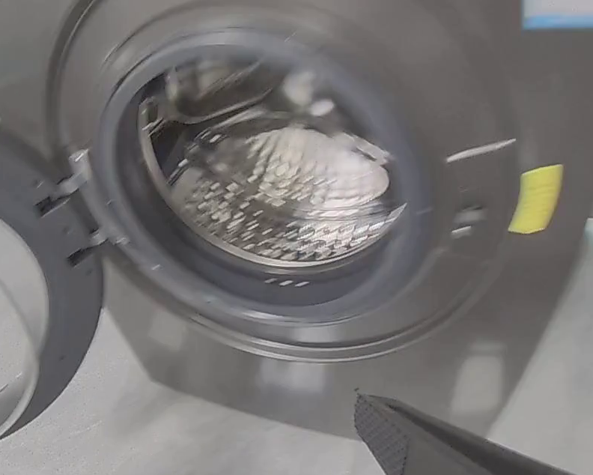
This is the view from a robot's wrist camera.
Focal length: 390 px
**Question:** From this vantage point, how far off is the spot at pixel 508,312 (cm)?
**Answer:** It's roughly 35.5cm from the lens.

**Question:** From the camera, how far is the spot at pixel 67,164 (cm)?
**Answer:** 38.3cm or so.

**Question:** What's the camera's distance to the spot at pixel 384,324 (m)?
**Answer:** About 0.403m.

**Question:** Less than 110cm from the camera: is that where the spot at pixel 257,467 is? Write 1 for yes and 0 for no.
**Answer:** 1

